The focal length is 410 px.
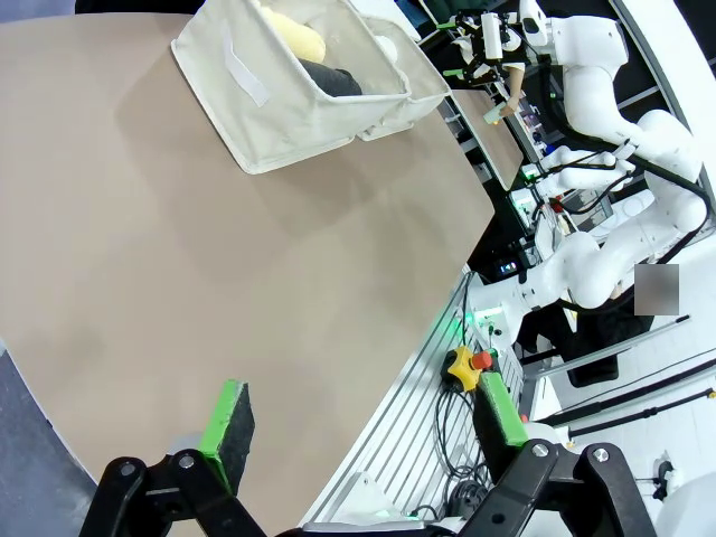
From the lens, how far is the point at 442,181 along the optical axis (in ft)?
3.011

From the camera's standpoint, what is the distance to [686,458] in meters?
1.941

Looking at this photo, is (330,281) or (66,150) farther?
(330,281)

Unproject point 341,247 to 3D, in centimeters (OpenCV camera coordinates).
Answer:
(-2.1, -3.6, 53.3)

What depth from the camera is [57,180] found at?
27.0 centimetres

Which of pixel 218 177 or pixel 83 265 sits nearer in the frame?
pixel 83 265

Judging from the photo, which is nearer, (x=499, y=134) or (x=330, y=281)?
(x=330, y=281)

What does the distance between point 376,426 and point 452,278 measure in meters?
0.313

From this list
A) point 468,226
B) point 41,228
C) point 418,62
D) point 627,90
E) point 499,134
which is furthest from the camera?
point 627,90

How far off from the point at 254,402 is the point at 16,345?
213 millimetres

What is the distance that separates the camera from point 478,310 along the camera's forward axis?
3.585 ft

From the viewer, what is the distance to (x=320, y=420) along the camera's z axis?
15.72 inches

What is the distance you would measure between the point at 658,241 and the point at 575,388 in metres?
2.288

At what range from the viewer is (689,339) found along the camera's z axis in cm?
234.4

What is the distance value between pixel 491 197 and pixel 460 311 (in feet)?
3.917

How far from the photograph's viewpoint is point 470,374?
867 mm

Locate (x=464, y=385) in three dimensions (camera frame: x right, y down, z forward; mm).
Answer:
(241, 248, 868)

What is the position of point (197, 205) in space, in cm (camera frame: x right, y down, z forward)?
(-15.9, -6.9, 38.0)

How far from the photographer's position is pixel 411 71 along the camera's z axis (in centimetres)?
84.6

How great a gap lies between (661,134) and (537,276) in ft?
1.725

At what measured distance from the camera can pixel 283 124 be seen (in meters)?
0.408

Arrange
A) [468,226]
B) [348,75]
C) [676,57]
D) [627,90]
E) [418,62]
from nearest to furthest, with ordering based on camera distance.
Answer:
[348,75] → [418,62] → [468,226] → [676,57] → [627,90]

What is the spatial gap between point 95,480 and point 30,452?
60 mm
